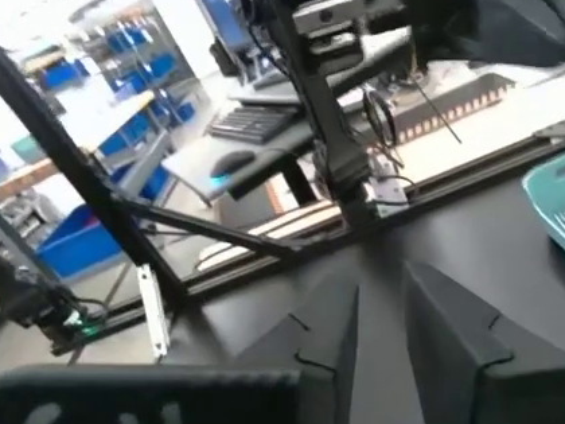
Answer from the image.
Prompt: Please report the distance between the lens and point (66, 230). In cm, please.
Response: The depth is 251.8 cm.

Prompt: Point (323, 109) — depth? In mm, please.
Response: Approximately 601 mm.

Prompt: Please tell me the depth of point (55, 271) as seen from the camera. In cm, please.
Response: Point (55, 271) sits about 243.9 cm away.

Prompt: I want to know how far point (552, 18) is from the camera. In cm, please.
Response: 14.2 cm or so.

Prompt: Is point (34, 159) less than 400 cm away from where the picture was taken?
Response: yes

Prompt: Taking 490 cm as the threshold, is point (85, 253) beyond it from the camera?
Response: no

